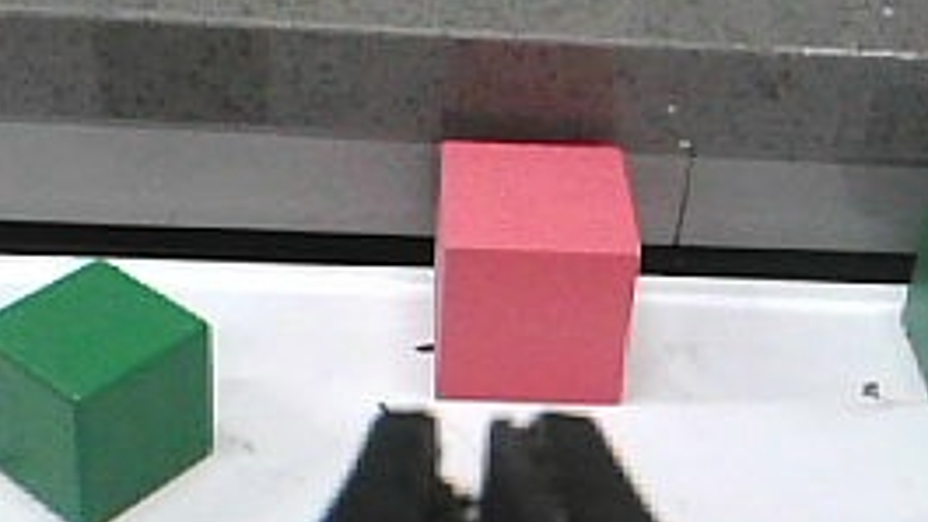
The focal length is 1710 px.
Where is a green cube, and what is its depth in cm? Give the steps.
Position in the image: (92, 373)
Opposite edges: (43, 287), (150, 492)
Size in the image = √((150 - 43)² + (492 - 287)²) = 231 px
Physical size ≈ 6.6 cm
Depth = focal length × physical size / size in the image = 1710 × 6.6 / 231 = 48.9 cm
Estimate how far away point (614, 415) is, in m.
0.540
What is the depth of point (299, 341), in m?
0.559
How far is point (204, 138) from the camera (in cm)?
57.3
